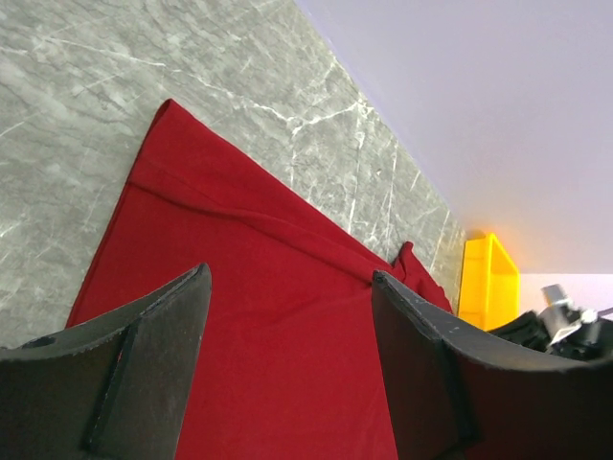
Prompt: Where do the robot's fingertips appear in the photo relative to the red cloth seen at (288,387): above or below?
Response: above

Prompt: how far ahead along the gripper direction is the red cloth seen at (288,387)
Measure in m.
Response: 0.050

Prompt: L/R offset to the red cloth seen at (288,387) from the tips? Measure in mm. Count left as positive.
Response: 13

